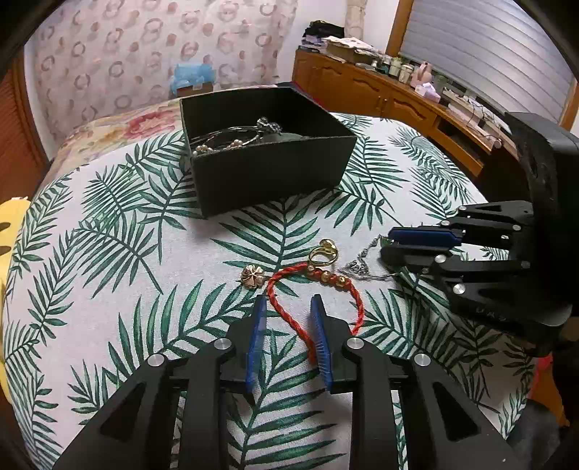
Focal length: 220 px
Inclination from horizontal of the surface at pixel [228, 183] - 89°
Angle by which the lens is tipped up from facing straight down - 37°
